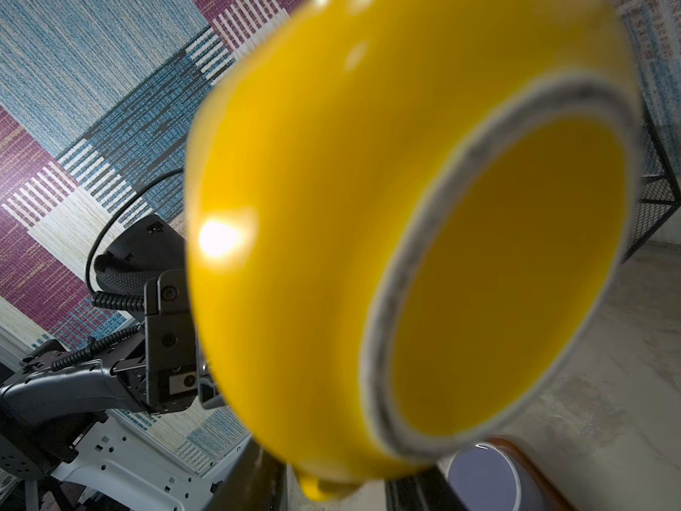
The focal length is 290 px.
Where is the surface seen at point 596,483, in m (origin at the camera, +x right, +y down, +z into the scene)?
(0.261, 0.217, 0.300)

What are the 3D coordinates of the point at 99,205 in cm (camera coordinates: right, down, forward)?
(-49.9, -9.6, 58.5)

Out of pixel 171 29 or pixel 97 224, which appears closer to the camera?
pixel 171 29

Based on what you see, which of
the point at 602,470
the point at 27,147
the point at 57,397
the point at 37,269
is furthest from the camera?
the point at 37,269

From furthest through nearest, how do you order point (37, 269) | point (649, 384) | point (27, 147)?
point (37, 269) > point (27, 147) > point (649, 384)

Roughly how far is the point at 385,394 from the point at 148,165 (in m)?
0.698

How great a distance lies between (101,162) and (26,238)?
0.207m

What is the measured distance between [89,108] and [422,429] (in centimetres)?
76.0

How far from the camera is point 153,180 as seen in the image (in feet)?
1.893

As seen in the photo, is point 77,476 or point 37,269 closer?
point 77,476

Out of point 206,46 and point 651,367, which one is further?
point 206,46

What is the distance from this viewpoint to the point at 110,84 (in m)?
0.544

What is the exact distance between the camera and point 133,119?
0.566 meters

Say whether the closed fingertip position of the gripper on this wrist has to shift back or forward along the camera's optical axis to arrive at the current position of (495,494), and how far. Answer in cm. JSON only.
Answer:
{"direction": "forward", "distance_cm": 17.6}

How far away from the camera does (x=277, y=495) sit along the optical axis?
73 millimetres

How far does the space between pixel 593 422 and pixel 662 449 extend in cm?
5.4

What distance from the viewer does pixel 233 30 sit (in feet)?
1.874

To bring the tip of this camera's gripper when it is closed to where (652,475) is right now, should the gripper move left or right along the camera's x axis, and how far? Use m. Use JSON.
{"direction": "right", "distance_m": 0.300}

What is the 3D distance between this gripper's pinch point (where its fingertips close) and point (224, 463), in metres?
0.835

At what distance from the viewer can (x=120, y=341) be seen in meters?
0.281

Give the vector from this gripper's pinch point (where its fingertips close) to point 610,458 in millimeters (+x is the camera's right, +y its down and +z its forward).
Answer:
(284, 149, 211)

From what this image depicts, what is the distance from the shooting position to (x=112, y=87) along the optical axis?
21.52 inches

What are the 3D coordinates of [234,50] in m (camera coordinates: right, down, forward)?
(-0.217, -0.391, 0.579)

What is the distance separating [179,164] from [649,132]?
74.8 centimetres

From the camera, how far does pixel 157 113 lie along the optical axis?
0.572 metres

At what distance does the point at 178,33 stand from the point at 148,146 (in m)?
0.213

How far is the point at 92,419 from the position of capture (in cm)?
35.2
